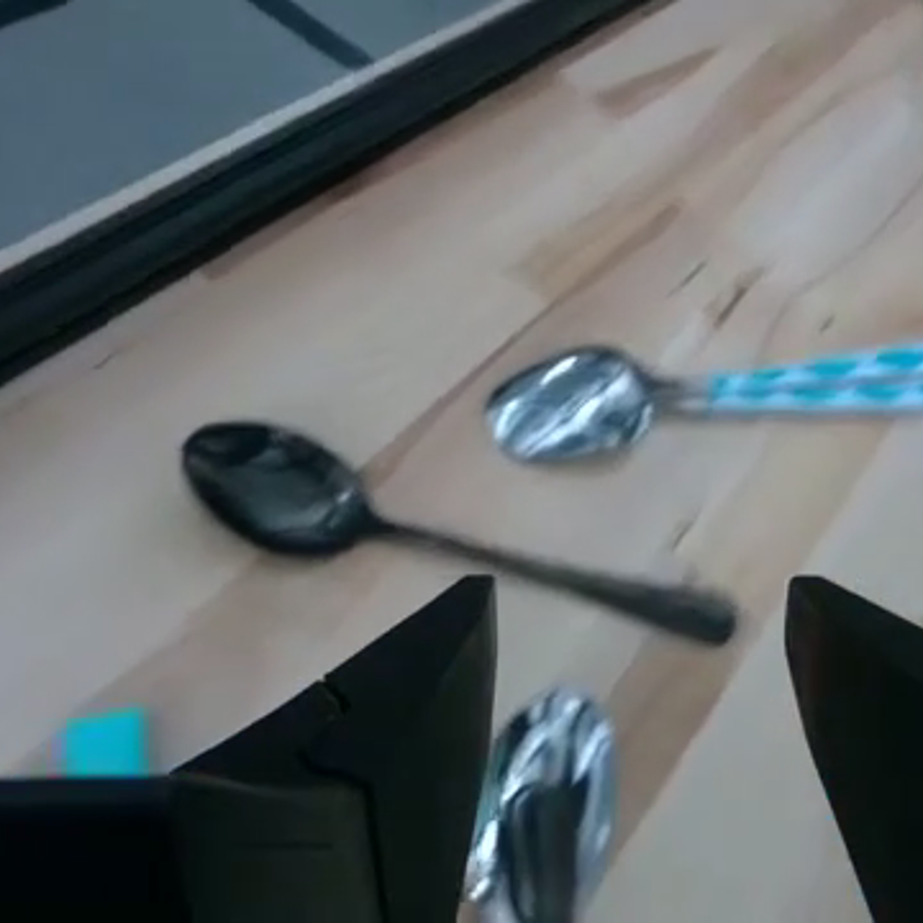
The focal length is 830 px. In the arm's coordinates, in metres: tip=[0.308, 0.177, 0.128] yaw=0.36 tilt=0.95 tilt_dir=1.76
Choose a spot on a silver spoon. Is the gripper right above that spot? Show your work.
Silver spoon: pixel (547, 767)
Where the gripper would land: (501, 802)
Offset right in the image: about 0.011 m
Offset up in the image: about 0.009 m
Image right, in the arm's axes = (cos(yaw), sin(yaw)) = (cos(0.36), sin(0.36)) = (0.936, 0.352)
Image up, in the arm's axes = (-sin(yaw), cos(yaw)) = (-0.352, 0.936)
Move = offset right * image right + offset up * image up = 0.011 * (0.936, 0.352) + 0.009 * (-0.352, 0.936) = (0.007, 0.012) m
New position = tip + move = (0.308, 0.177) + (0.007, 0.012) = (0.315, 0.189) m
Distance to move = sqrt(0.007^2 + 0.012^2) = 0.014 m
Lined up (within 0.02 m)? 0.014 < 0.02, so yes
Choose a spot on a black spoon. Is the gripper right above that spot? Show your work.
Black spoon: pixel (293, 488)
Where the gripper would land: (501, 802)
Offset right in the image: about -0.064 m
Offset up in the image: about 0.080 m
Image right, in the arm's axes = (cos(yaw), sin(yaw)) = (cos(0.36), sin(0.36)) = (0.936, 0.352)
Image up, in the arm's axes = (-sin(yaw), cos(yaw)) = (-0.352, 0.936)
Move = offset right * image right + offset up * image up = -0.064 * (0.936, 0.352) + 0.080 * (-0.352, 0.936) = (-0.088, 0.052) m
New position = tip + move = (0.308, 0.177) + (-0.088, 0.052) = (0.220, 0.229) m
Distance to move = sqrt((-0.088)^2 + 0.052^2) = 0.102 m
Lined up (within 0.02 m)? 0.102 >= 0.02, so no
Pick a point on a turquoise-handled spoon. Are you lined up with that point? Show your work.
Turquoise-handled spoon: pixel (573, 406)
Where the gripper would land: (501, 802)
Offset right in the image: about 0.019 m
Offset up in the image: about 0.129 m
Image right, in the arm's axes = (cos(yaw), sin(yaw)) = (cos(0.36), sin(0.36)) = (0.936, 0.352)
Image up, in the arm's axes = (-sin(yaw), cos(yaw)) = (-0.352, 0.936)
Move = offset right * image right + offset up * image up = 0.019 * (0.936, 0.352) + 0.129 * (-0.352, 0.936) = (-0.028, 0.127) m
New position = tip + move = (0.308, 0.177) + (-0.028, 0.127) = (0.280, 0.304) m
Distance to move = sqrt((-0.028)^2 + 0.127^2) = 0.130 m
Lined up (within 0.02 m)? 0.130 >= 0.02, so no
